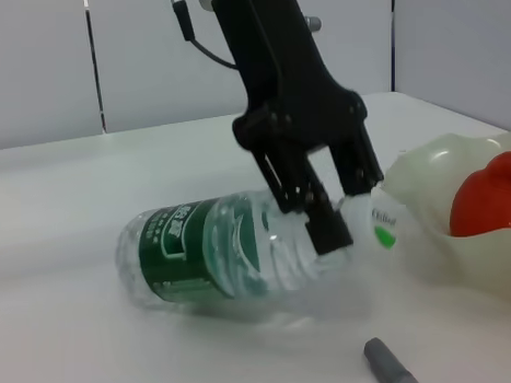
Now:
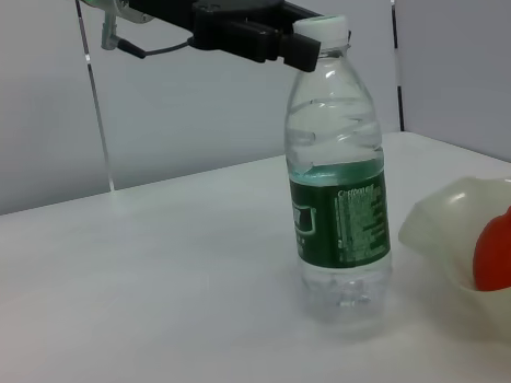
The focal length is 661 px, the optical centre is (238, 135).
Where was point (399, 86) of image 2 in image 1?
[393, 48]
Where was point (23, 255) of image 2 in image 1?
[16, 188]
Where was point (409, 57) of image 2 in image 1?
[404, 18]
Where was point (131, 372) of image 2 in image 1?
[120, 297]
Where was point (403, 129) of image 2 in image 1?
[393, 89]
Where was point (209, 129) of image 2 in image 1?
[203, 78]
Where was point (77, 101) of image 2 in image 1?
[73, 42]
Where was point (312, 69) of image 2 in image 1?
moved
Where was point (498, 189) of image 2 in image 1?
[480, 148]
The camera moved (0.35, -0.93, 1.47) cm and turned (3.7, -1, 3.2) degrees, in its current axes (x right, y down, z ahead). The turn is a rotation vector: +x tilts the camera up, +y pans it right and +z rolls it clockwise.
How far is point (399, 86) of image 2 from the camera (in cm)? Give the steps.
Match in image 1: (393, 48)
Lens distortion: small
Corrected for the turn = (393, 48) rotated by (-3.7, 1, -3.2) degrees = (400, 82)
Shift in y = 82 - 86 = -4 px, too small to triangulate
Depth ≈ 90.4 cm
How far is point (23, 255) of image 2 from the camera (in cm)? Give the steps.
Match in image 1: (16, 188)
Lens distortion: small
Corrected for the turn = (16, 188) rotated by (-3.7, 1, -3.2) degrees = (32, 243)
Shift in y = 243 - 255 = -12 px
Pixels from centre = 243 - 135 = 108 px
Depth = (focal length × move down - pixels from centre × move ahead) / shift = (661 × (-0.93) - 108 × 1.47) / (-12) = (-614.73 - 158.76) / (-12) = -773.49 / (-12) = 64.5 cm
